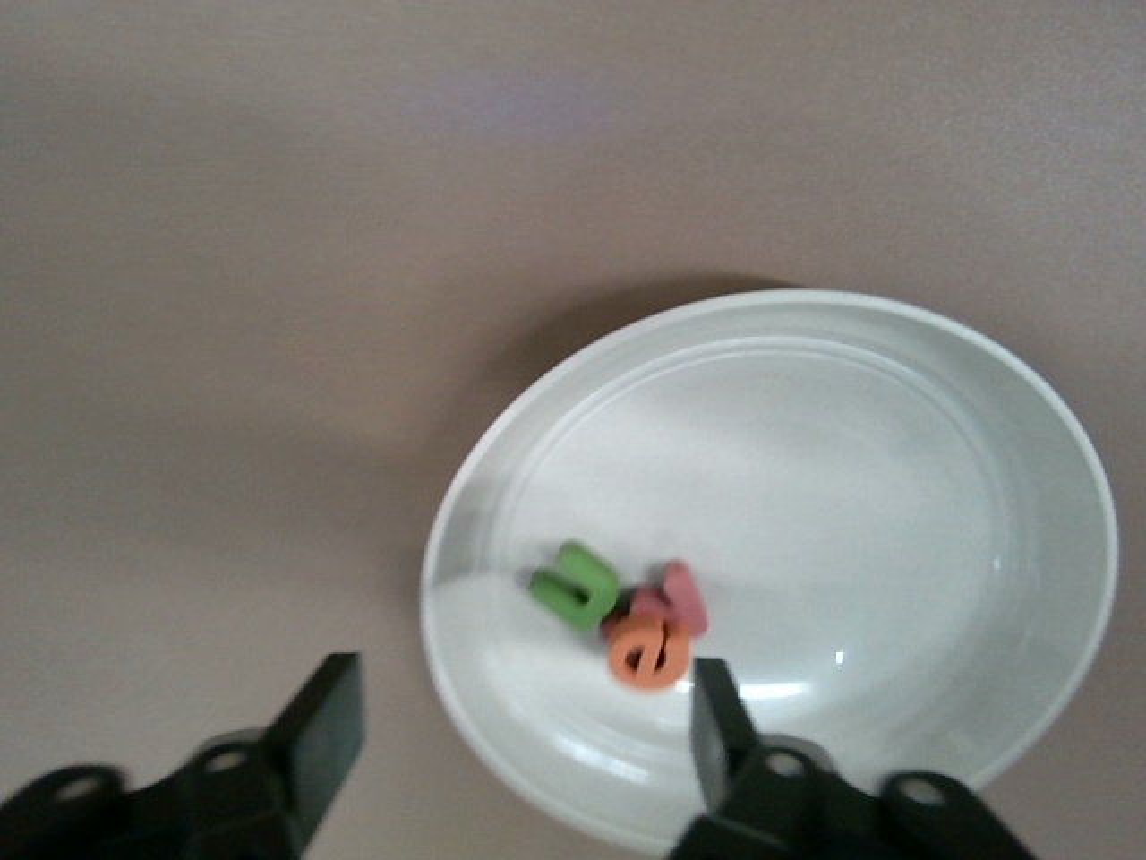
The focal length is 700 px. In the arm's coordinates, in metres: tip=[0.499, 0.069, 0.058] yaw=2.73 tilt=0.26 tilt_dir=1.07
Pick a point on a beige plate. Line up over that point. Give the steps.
Beige plate: at (932, 412)
Going straight down, the gripper lands at: (544, 555)
Gap right in the picture: about 0.111 m
Gap up in the picture: about 0.048 m
Picture right, in the arm's axes = (cos(yaw), sin(yaw)) = (cos(2.73), sin(2.73)) = (-0.916, 0.400)
Picture up, in the arm's axes = (-sin(yaw), cos(yaw)) = (-0.400, -0.916)
Move = gap right * picture right + gap up * picture up = 0.111 * (-0.916, 0.400) + 0.048 * (-0.400, -0.916) = (-0.121, 0.000) m
Goal = tip + move = (0.499, 0.069) + (-0.121, 0.000) = (0.378, 0.069) m
Length of the move = sqrt((-0.121)^2 + 0.000^2) = 0.121 m
Lined up before moving (within 0.02 m)? 0.121 >= 0.02, so no
